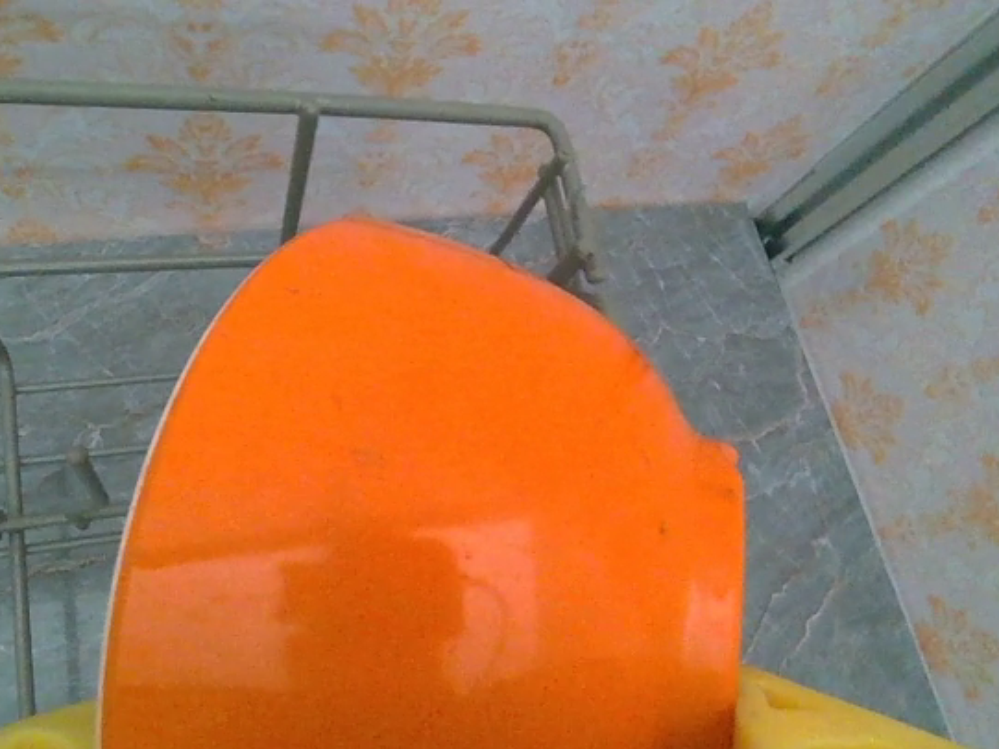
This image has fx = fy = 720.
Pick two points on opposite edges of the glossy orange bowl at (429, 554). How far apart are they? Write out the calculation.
Actual size ≈ 6.7 cm
Edges: (120, 552), (745, 552)
Apparent size = 745 - 120 = 625 px
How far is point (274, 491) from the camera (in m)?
0.068
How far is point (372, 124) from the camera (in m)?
0.293
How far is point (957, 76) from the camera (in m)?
0.338
